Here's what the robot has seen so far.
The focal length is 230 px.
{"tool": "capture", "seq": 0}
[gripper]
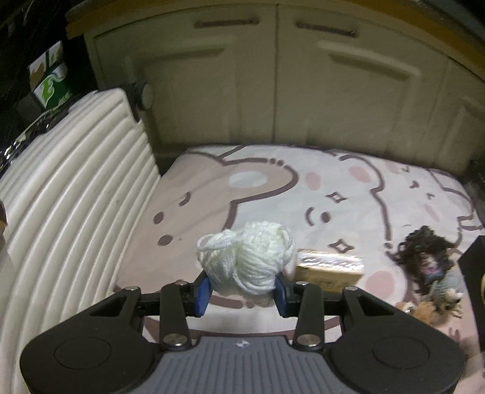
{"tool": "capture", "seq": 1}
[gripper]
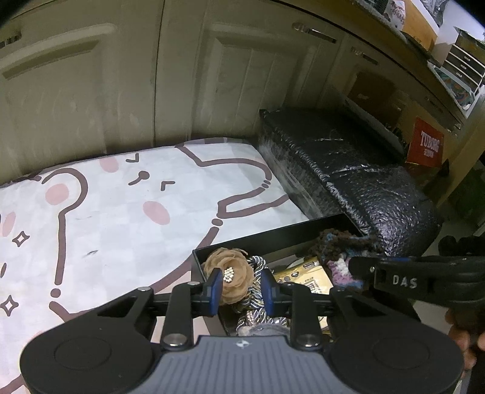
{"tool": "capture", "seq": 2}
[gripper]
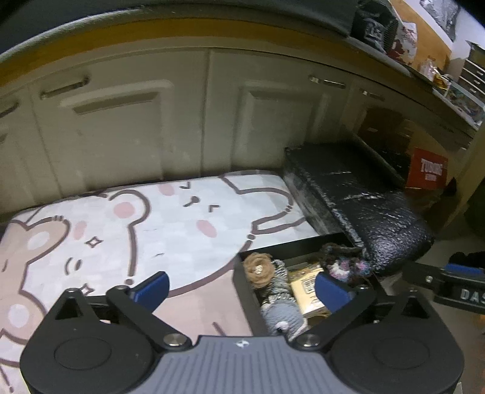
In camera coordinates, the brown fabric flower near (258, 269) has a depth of 29.9 cm.
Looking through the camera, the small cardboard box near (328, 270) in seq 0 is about 21.2 cm away.
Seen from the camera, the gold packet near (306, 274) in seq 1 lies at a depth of 21.4 cm.
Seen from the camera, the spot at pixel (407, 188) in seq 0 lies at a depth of 36.8 cm.
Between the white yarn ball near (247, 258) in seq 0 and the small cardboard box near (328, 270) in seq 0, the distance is 12.6 cm.
